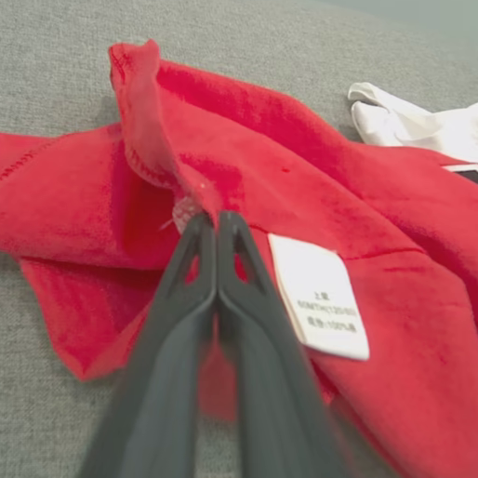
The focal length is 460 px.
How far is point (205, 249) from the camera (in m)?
0.091
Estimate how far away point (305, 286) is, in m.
0.120
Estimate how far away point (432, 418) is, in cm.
13.0
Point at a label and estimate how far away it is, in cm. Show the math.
Position in the image: (311, 269)
Endpoints: (300, 241), (335, 354)
Size in the image = sqrt((335 - 300)^2 + (354 - 241)^2) = 118 px
Actual size: about 3.2 cm
Distance = focal length * actual size / size in the image = 460 * 3.2 / 118 = 12.5 cm
